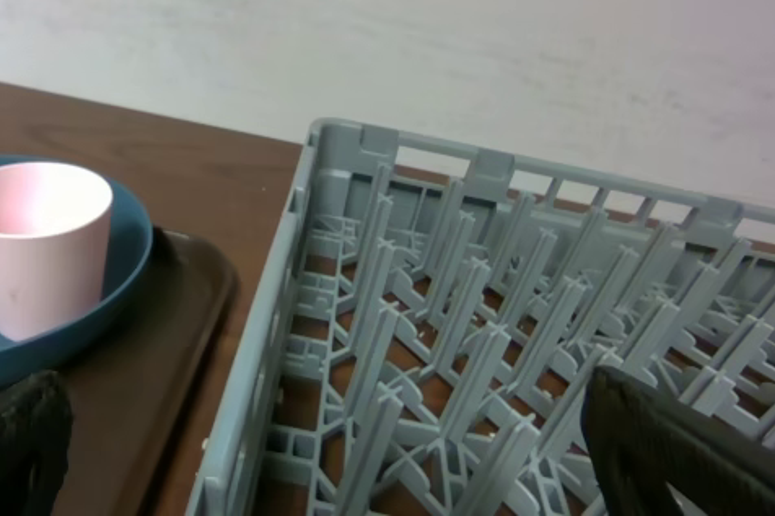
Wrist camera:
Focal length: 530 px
What sign is the pink cup's horizontal offset from centre if rightward counts as positive, positive or negative?
A: negative B: positive
Answer: A
Is the pixel column number of the pink cup lower than that of the image's centre column?
A: yes B: no
Answer: A
With pixel columns counted from the left edge, is the centre column minus the brown serving tray seen at column 129, row 376's column positive or negative?
A: positive B: negative
Answer: A
If this picture were projected onto a translucent screen, which side would the brown serving tray seen at column 129, row 376 be on for someone watching from behind it: left or right?
A: right B: left
Answer: A
